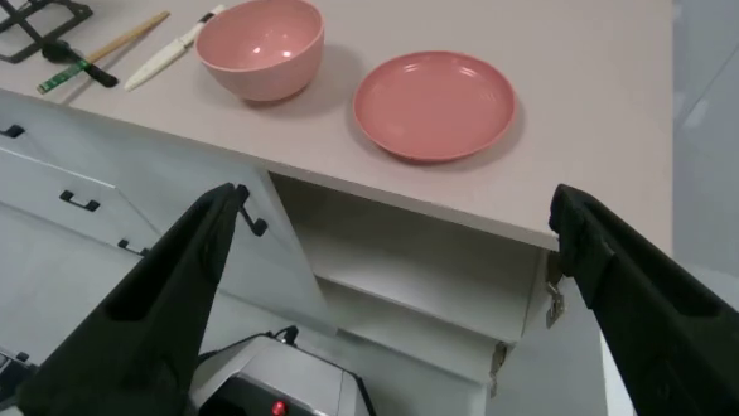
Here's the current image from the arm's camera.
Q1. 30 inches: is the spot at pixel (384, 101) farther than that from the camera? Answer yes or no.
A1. no

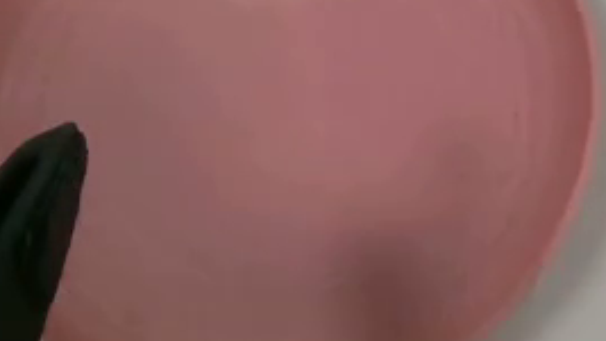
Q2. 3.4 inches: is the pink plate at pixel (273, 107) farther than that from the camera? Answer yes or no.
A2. yes

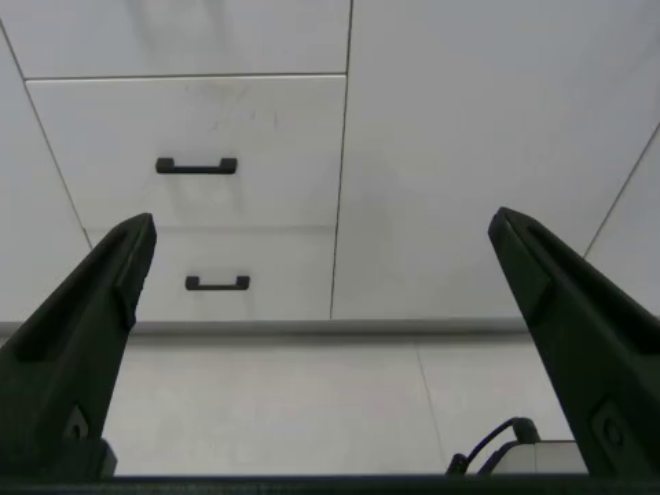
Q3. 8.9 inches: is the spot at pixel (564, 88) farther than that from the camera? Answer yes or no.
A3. yes

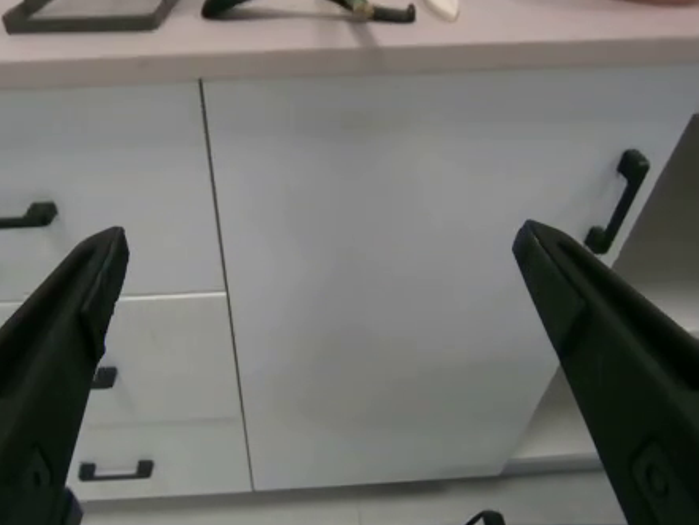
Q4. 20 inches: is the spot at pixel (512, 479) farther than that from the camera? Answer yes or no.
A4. yes

